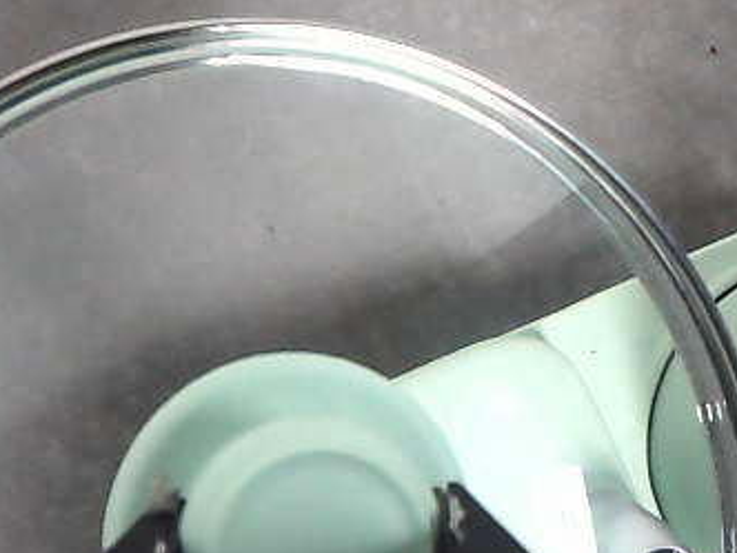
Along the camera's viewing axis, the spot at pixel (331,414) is 11.5 centimeters out.
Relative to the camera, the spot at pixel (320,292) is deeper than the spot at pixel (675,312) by 25.9 centimeters.
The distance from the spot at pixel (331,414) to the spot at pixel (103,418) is 30.4 centimeters.
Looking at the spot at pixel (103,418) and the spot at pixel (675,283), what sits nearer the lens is the spot at pixel (675,283).
